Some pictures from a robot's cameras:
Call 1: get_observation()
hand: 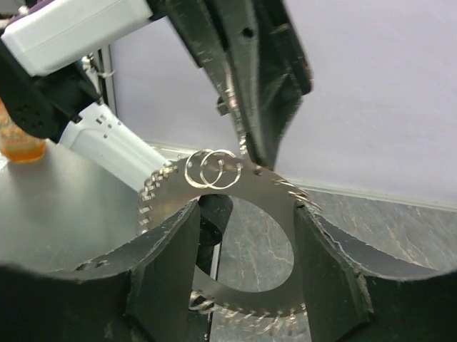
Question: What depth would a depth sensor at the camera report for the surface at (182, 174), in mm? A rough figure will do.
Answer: about 177 mm

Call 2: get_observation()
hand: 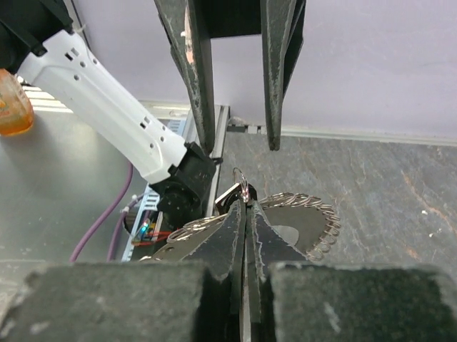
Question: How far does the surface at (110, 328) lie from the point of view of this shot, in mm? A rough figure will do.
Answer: about 30 mm

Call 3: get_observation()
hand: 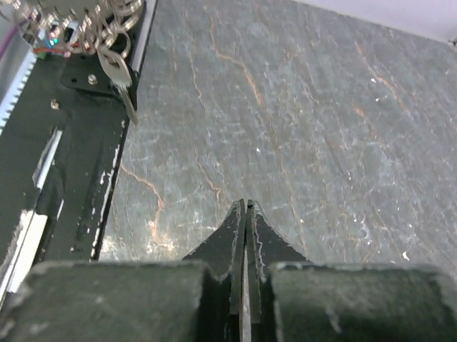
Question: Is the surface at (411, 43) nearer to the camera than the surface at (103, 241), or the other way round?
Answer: the surface at (103, 241)

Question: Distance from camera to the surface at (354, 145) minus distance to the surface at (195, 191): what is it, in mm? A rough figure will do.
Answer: about 90 mm

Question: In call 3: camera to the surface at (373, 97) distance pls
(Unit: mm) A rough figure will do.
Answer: about 505 mm

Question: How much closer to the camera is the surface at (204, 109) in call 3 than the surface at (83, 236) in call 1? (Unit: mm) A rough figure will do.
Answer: 145 mm

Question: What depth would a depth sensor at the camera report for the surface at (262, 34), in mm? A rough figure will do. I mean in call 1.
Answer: about 199 mm

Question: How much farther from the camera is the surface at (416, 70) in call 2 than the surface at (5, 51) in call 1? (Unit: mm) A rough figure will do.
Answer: 265 mm

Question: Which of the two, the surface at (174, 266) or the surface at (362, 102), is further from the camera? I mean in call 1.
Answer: the surface at (362, 102)

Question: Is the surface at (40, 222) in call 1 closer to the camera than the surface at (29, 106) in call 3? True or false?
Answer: false

